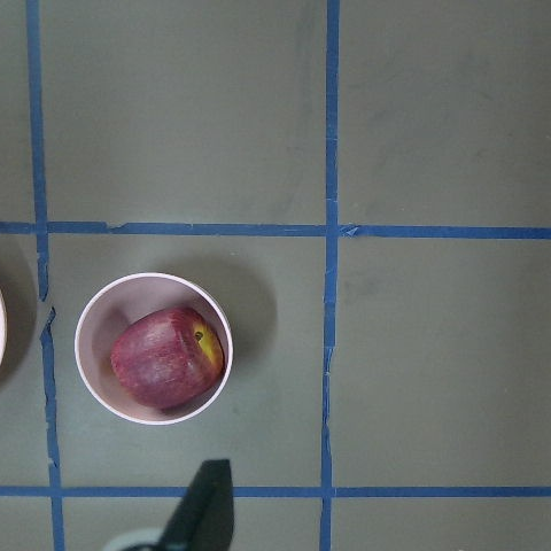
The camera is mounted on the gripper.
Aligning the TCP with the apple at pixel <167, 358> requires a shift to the left.
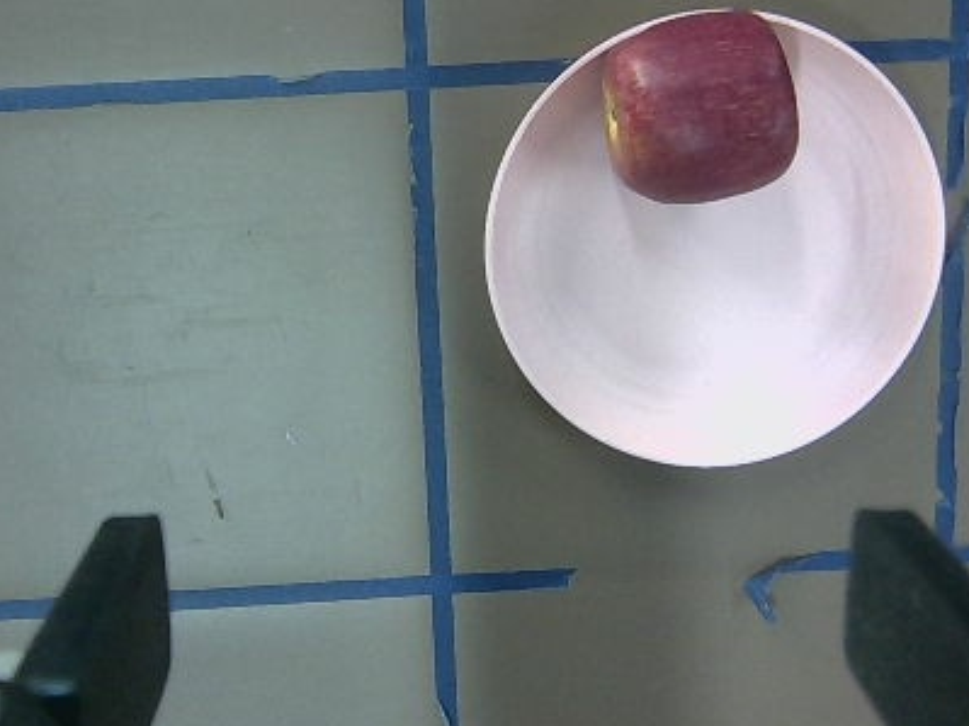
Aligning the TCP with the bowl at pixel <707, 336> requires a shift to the right.
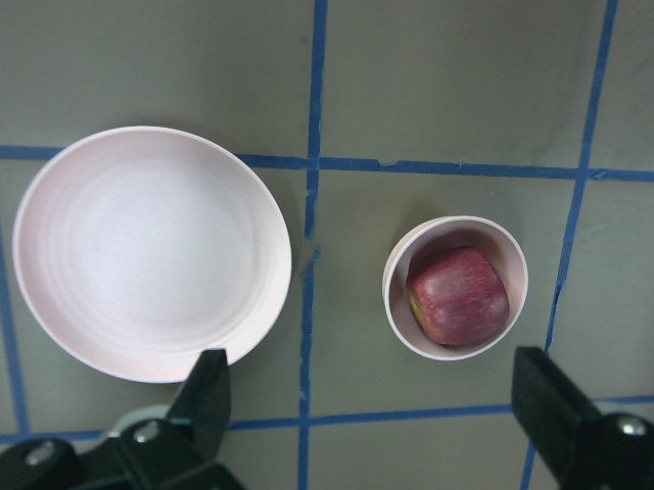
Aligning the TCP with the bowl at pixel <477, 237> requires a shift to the right.
